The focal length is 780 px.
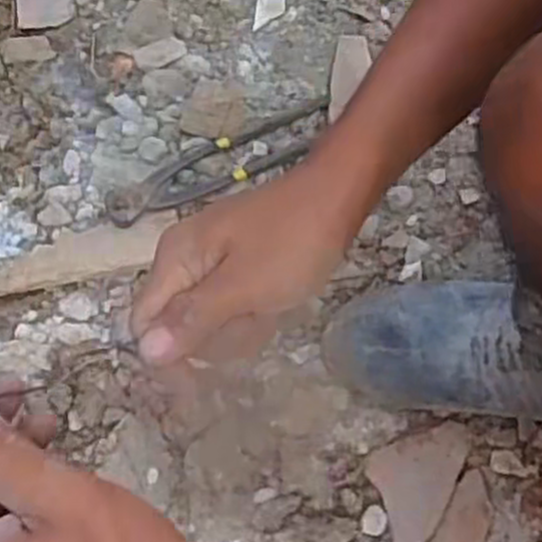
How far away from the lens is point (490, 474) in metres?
0.619

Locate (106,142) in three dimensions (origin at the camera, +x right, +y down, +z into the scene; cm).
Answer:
(-15.2, -11.8, 69.6)

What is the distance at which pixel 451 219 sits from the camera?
68.1 centimetres

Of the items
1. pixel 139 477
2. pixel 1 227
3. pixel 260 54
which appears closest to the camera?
pixel 139 477

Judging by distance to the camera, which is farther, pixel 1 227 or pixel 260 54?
pixel 260 54

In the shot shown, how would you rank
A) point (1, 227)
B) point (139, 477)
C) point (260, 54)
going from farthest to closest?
point (260, 54) → point (1, 227) → point (139, 477)

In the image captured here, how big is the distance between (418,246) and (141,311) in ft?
1.229

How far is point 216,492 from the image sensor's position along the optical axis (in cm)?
59.4

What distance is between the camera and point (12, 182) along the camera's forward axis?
69.0cm

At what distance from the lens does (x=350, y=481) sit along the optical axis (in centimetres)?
59.6

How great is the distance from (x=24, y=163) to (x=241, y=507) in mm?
354

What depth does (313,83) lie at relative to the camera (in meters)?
0.727

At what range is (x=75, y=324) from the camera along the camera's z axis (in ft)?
2.091

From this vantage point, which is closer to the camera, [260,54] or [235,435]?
[235,435]

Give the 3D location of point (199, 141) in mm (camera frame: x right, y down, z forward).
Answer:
(-65, -117, 687)

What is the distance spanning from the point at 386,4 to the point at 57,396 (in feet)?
1.583

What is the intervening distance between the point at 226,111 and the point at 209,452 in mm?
289

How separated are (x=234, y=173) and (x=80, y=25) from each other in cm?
24.2

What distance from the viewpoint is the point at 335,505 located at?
1.926ft

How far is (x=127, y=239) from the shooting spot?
0.645 m

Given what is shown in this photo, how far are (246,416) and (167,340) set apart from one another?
0.939ft

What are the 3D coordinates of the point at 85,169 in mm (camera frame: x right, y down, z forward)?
(-170, -93, 693)
